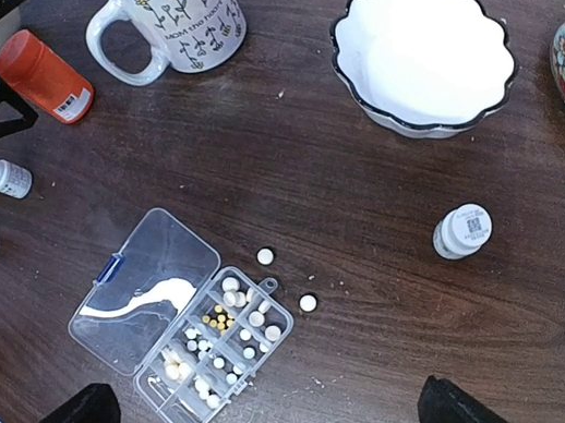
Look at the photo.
1. Sliding the camera sideways to centre the orange bottle seen at (28, 65), which way should it move, right or left?
left
2. If the robot shifts sideways to the camera's left, does it go toward or away from the white bowl seen at (428, 65)?
away from
3. If the robot collected items in top-down order as shown in the photo, which of the small white bottle seen at (3, 176) or the orange bottle seen at (28, 65) would be collected later?
the small white bottle
